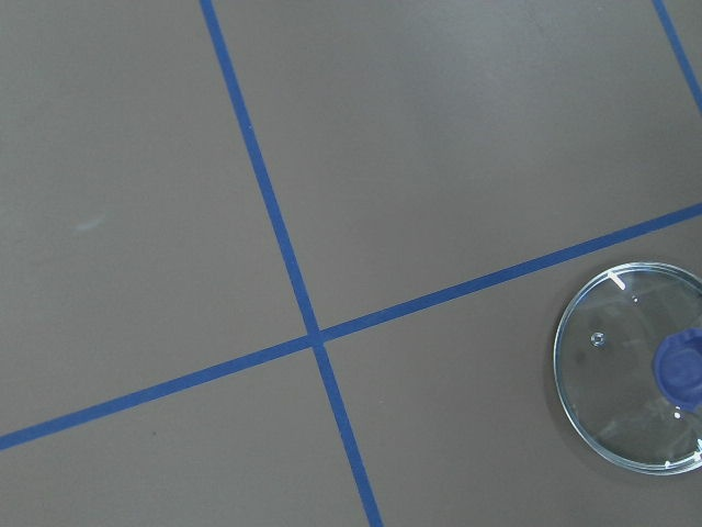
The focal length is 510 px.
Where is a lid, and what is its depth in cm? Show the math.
Location: (627, 348)
Opposite edges: (627, 264), (627, 468)
Span in the image = 468 - 264 = 204 px
True span ≈ 16.8 cm
Depth = focal length * true span / span in the image = 510 * 16.8 / 204 = 42.0 cm
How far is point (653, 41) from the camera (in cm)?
46.8
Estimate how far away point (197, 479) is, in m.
0.386
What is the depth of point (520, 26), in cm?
45.8
